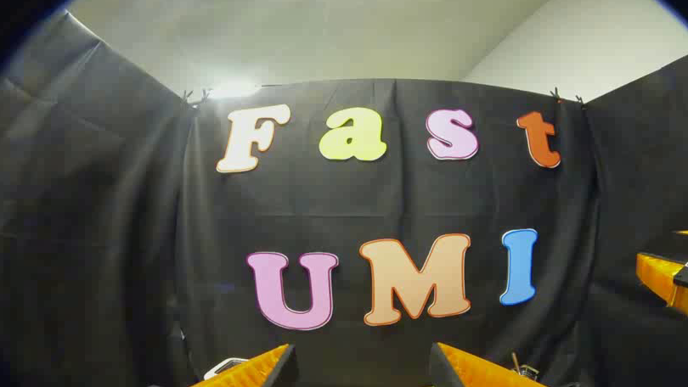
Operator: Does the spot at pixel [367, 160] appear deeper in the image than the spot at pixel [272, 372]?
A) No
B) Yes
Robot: B
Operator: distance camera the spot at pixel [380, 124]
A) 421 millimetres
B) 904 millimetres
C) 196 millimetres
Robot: B
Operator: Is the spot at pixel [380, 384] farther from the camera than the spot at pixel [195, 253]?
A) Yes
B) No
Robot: B
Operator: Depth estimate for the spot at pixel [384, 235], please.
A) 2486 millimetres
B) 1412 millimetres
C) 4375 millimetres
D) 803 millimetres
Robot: D
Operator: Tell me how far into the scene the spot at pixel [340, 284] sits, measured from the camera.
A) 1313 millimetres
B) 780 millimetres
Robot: B
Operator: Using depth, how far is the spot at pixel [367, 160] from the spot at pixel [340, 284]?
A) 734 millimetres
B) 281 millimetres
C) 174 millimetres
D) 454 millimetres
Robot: D
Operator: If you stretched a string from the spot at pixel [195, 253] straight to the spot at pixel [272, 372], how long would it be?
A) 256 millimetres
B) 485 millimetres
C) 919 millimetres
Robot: C
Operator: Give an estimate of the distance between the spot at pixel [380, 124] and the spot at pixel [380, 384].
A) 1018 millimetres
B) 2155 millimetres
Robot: A
